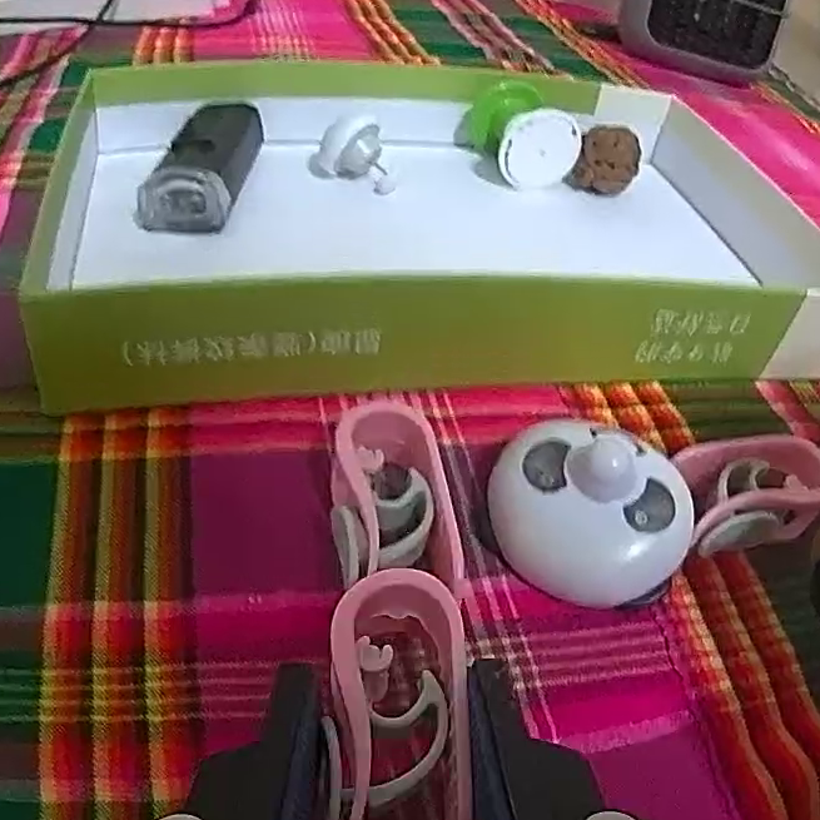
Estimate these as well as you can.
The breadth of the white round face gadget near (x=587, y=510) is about 0.04 m.
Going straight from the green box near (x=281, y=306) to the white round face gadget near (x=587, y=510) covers 0.08 m.
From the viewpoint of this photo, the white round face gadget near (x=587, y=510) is 0.15 m away.
